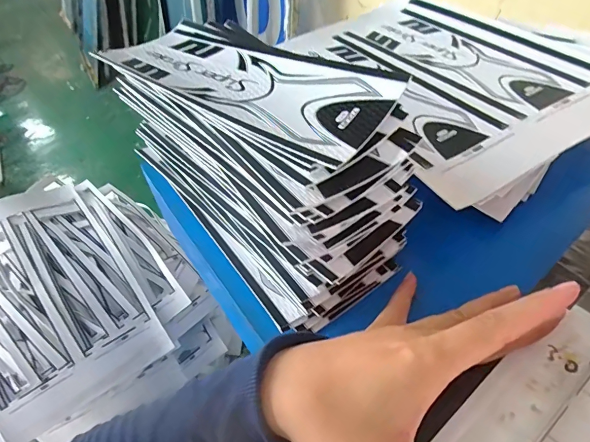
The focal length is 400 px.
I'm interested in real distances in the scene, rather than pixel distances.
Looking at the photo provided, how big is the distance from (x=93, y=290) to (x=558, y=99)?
65.6 centimetres

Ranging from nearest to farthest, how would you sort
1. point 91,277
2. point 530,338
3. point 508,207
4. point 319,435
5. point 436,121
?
1. point 319,435
2. point 530,338
3. point 508,207
4. point 436,121
5. point 91,277

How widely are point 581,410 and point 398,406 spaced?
0.095 metres

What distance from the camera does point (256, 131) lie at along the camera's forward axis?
27.9cm

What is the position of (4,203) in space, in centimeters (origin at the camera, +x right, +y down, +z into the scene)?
(-46.5, -2.8, 64.9)

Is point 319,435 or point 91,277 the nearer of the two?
point 319,435

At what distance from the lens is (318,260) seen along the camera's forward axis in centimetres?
26.9

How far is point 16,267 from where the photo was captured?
2.061ft

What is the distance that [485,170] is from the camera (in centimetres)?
32.6

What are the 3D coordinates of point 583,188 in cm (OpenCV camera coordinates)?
(27.9, -3.1, 39.1)

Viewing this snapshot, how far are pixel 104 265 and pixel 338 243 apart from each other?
52.5 cm

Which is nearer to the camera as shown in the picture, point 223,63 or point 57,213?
point 223,63

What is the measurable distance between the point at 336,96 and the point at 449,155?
11.9 cm

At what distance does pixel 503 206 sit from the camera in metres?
0.322

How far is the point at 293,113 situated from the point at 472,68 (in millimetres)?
258

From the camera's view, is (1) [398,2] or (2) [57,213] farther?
(2) [57,213]

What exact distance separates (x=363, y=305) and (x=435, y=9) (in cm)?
44.7

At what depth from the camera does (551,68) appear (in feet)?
1.385

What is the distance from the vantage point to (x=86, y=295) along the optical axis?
624 mm

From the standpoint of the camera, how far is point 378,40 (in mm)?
511

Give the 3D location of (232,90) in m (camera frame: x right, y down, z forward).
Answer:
(-0.050, -0.103, 0.320)

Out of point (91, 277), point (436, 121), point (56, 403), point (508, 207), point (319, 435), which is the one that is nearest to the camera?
point (319, 435)

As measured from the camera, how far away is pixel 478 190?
312 mm
